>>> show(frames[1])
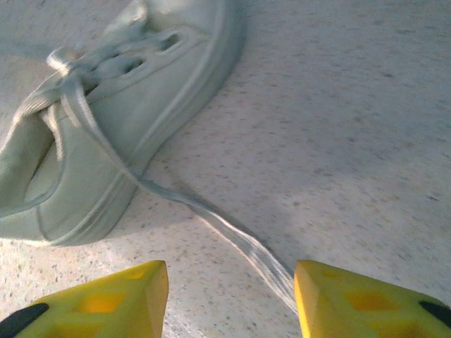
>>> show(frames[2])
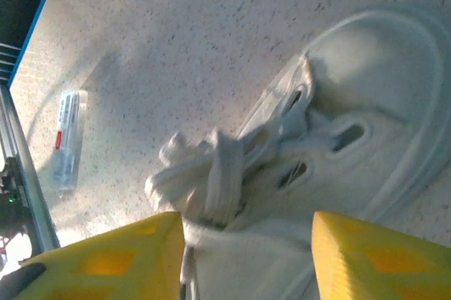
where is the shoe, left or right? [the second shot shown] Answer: Right
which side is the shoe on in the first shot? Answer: Left
